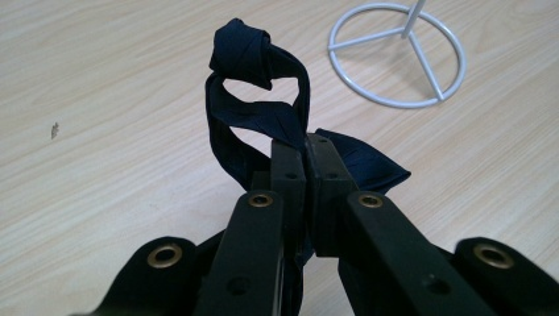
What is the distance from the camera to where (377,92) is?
0.890 ft

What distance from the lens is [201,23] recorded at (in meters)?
0.305

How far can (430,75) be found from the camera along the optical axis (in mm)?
263

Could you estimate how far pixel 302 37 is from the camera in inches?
11.80

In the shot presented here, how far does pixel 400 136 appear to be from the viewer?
25.4 cm

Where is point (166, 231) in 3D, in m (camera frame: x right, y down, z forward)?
(-0.085, 0.055, 0.216)

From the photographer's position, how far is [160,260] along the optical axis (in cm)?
6.2

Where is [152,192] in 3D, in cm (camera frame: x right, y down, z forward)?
(-10.2, 2.8, 22.7)

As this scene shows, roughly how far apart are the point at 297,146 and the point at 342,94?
0.177m

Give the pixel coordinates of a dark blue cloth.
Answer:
(253, 99)

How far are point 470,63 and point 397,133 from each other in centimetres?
12.2

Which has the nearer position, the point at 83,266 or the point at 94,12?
the point at 83,266

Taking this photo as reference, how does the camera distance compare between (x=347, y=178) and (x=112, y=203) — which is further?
(x=112, y=203)

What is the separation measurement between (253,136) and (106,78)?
157 millimetres

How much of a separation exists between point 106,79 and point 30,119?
0.071 metres

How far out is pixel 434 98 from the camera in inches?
10.50

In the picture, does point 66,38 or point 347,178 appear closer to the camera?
point 347,178

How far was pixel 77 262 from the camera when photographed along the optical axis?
205mm
